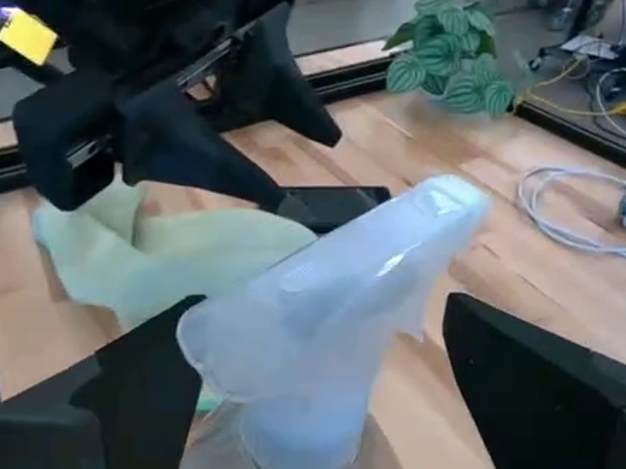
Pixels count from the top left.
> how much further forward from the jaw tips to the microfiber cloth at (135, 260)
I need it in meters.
The forward offset of the microfiber cloth at (135, 260) from the gripper's fingertips along the tool axis is 0.240m.
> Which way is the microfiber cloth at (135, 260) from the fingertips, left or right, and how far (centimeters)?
Measured sideways from the fingers, the position of the microfiber cloth at (135, 260) is 13.6cm left.
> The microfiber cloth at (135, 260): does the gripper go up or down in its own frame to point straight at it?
For pointing at the microfiber cloth at (135, 260), the required vertical shift in the gripper's frame is down.
